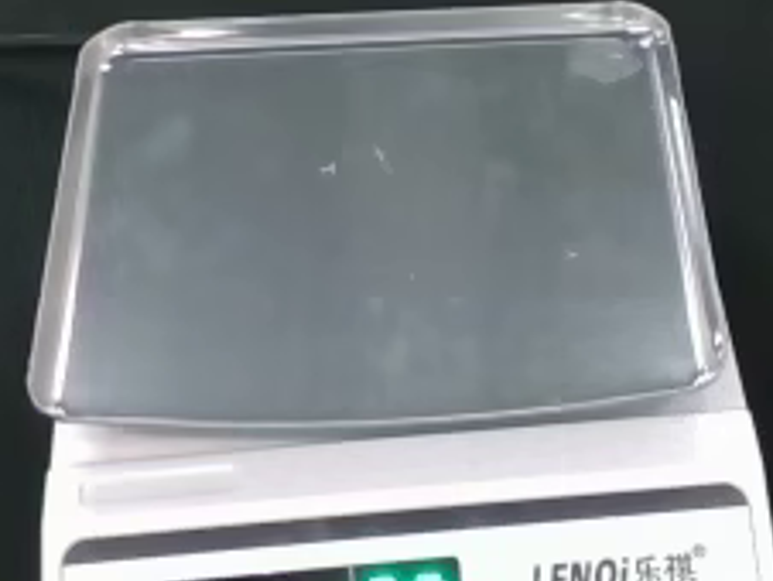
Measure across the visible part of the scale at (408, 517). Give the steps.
Actual size ≈ 18.3 cm
Edges: (55, 436), (742, 402)
Size in the image = sqrt((742 - 55)^2 + (436 - 402)^2) = 688 px
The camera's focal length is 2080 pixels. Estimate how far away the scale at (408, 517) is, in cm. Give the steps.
Depth = focal length * actual size / size in the image = 2080 * 18.3 / 688 = 55.3 cm
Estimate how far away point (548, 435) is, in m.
0.55
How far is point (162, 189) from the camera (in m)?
0.61
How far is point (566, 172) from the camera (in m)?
0.61
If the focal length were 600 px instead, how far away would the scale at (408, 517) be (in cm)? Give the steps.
Depth = focal length * actual size / size in the image = 600 * 18.3 / 688 = 16.0 cm
